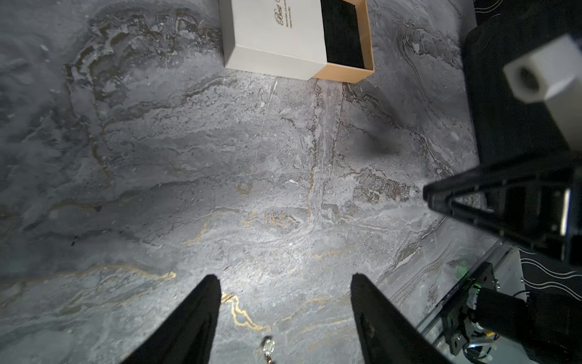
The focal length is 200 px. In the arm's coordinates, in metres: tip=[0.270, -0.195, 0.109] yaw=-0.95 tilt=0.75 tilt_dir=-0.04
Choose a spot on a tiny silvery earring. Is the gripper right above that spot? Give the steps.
Tiny silvery earring: at (269, 346)
Spot straight below the gripper: (230, 243)
Error right in the image ~ 0.039 m
Error up in the image ~ -0.094 m
Image right, in the arm's axes = (cos(yaw), sin(yaw)) = (cos(-0.95), sin(-0.95)) = (0.582, -0.813)
Image up, in the arm's axes = (-sin(yaw), cos(yaw)) = (0.813, 0.582)
Move = error right * image right + error up * image up = 0.039 * (0.582, -0.813) + (-0.094) * (0.813, 0.582) = (-0.054, -0.086) m
Target = tip + move = (0.270, -0.195) + (-0.054, -0.086) = (0.216, -0.281) m
Length of the move = sqrt((-0.054)**2 + (-0.086)**2) = 0.102 m
Lined up (within 0.02 m)? 0.102 >= 0.02, so no
